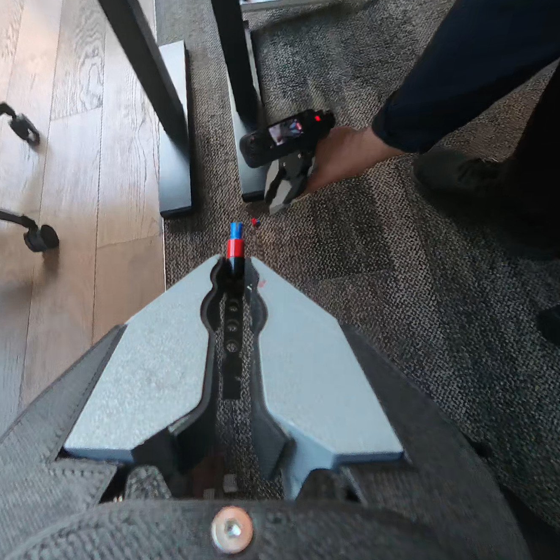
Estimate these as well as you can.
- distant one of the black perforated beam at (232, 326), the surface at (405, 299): the surface at (405, 299)
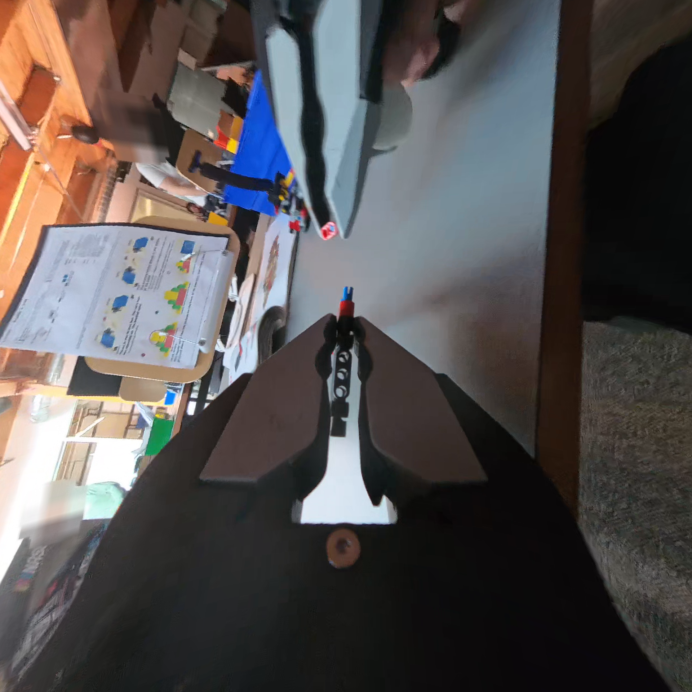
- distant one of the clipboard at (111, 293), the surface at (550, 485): the clipboard at (111, 293)
